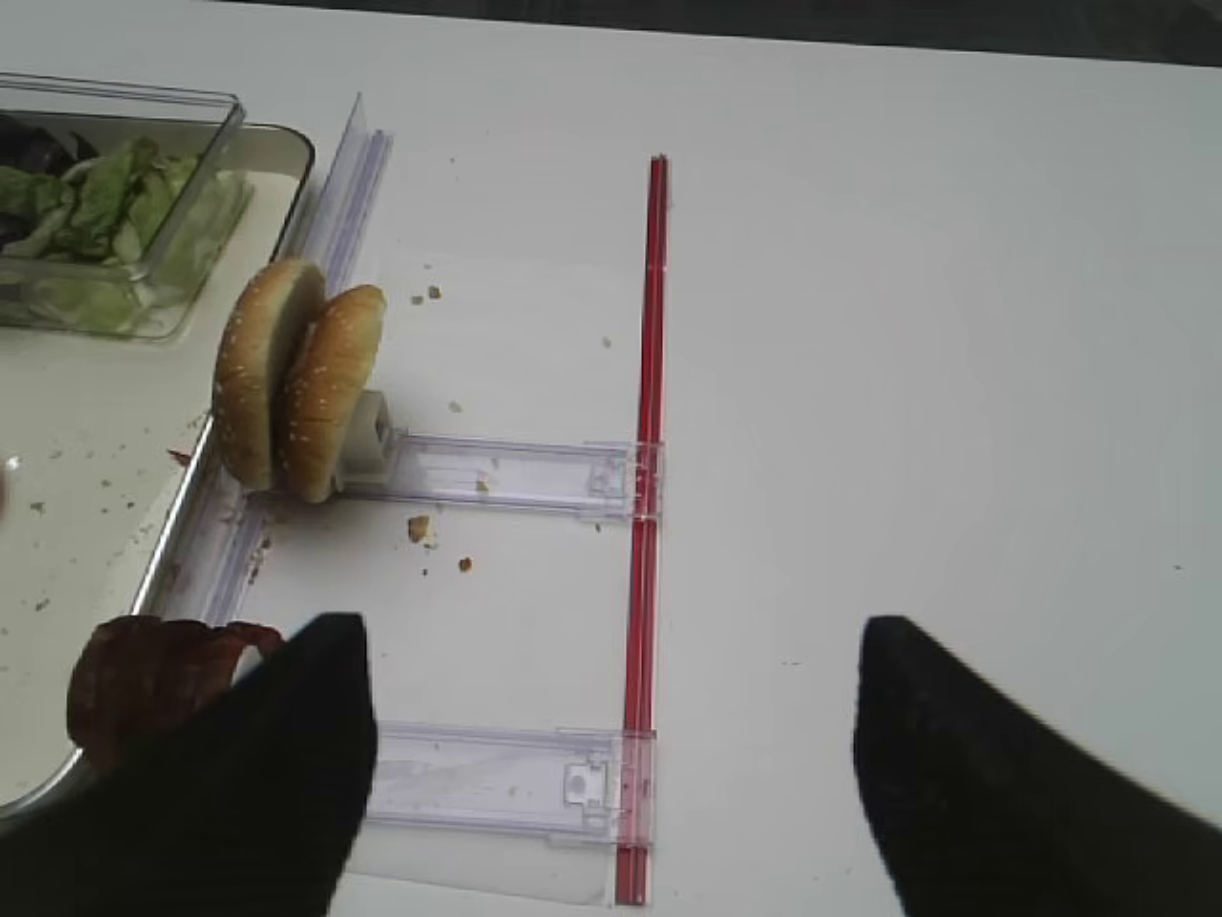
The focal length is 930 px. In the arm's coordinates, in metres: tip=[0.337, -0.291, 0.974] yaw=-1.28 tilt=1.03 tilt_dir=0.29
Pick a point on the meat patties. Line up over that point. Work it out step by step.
Meat patties: at (144, 684)
Where the gripper would land: below the picture
Error right in the picture ≈ -0.137 m
Error up in the picture ≈ 0.064 m
Picture right, in the arm's axes = (cos(yaw), sin(yaw)) = (cos(-1.28), sin(-1.28)) = (0.287, -0.958)
Picture up, in the arm's axes = (-sin(yaw), cos(yaw)) = (0.958, 0.287)
Move = error right * picture right + error up * picture up = -0.137 * (0.287, -0.958) + 0.064 * (0.958, 0.287) = (0.022, 0.150) m
Goal = tip + move = (0.337, -0.291) + (0.022, 0.150) = (0.359, -0.141) m
Length of the move = sqrt(0.022^2 + 0.150^2) = 0.152 m
Lined up before the move (within 0.02 m)? 0.152 >= 0.02, so no
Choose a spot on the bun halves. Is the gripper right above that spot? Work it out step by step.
Bun halves: at (296, 392)
Where the gripper would land: below the picture
Error right in the picture ≈ -0.112 m
Error up in the picture ≈ 0.170 m
Picture right, in the arm's axes = (cos(yaw), sin(yaw)) = (cos(-1.28), sin(-1.28)) = (0.287, -0.958)
Picture up, in the arm's axes = (-sin(yaw), cos(yaw)) = (0.958, 0.287)
Move = error right * picture right + error up * picture up = -0.112 * (0.287, -0.958) + 0.170 * (0.958, 0.287) = (0.131, 0.156) m
Goal = tip + move = (0.337, -0.291) + (0.131, 0.156) = (0.468, -0.135) m
Length of the move = sqrt(0.131^2 + 0.156^2) = 0.204 m
Lined up (within 0.02 m)? 0.204 >= 0.02, so no
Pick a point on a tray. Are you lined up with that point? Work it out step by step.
Tray: at (77, 575)
Where the gripper would land: below the picture
Error right in the picture ≈ -0.207 m
Error up in the picture ≈ 0.133 m
Picture right, in the arm's axes = (cos(yaw), sin(yaw)) = (cos(-1.28), sin(-1.28)) = (0.287, -0.958)
Picture up, in the arm's axes = (-sin(yaw), cos(yaw)) = (0.958, 0.287)
Move = error right * picture right + error up * picture up = -0.207 * (0.287, -0.958) + 0.133 * (0.958, 0.287) = (0.068, 0.236) m
Goal = tip + move = (0.337, -0.291) + (0.068, 0.236) = (0.405, -0.055) m
Length of the move = sqrt(0.068^2 + 0.236^2) = 0.246 m
Lined up (within 0.02 m)? 0.246 >= 0.02, so no
